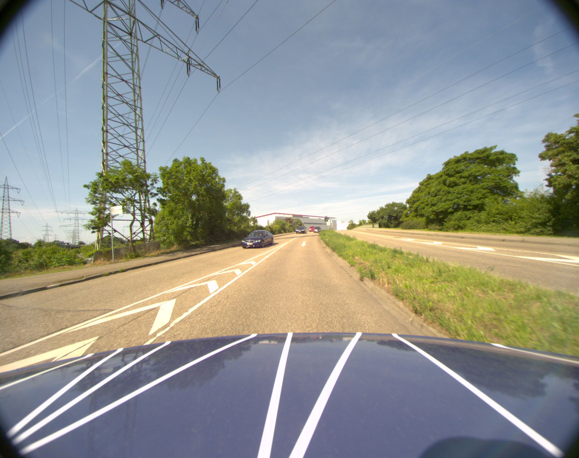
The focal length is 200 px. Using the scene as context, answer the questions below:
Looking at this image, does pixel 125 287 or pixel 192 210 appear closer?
pixel 125 287

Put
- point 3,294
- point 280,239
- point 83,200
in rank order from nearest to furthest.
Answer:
point 3,294, point 83,200, point 280,239

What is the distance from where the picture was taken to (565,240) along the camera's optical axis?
11.2 metres

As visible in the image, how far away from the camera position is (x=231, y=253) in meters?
14.9

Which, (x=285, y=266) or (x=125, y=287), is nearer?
(x=125, y=287)

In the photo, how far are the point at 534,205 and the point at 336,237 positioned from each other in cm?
1448

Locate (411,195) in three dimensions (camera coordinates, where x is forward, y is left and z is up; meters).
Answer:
(35.61, -21.22, 6.25)

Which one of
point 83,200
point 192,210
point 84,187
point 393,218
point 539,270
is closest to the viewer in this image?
point 539,270

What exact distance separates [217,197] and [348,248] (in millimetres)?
13737

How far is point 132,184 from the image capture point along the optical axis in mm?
12736

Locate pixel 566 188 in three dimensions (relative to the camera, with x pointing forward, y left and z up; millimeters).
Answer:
(12162, -16522, 2530)

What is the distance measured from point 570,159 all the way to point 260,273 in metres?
18.5

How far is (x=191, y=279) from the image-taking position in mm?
7495

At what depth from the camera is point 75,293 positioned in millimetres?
6562

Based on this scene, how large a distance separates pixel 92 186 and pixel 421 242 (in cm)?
2182

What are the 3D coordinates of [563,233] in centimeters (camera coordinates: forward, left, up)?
(1379, -1850, -18)

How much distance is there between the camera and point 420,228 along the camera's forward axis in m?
27.3

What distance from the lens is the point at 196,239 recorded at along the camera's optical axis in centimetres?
1895

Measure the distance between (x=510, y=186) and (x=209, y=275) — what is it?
1277 inches

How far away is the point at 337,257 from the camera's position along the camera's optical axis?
9.78 meters

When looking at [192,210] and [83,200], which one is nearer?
[83,200]

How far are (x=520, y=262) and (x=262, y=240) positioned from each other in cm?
1423

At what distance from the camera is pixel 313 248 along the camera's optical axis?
14.9 meters
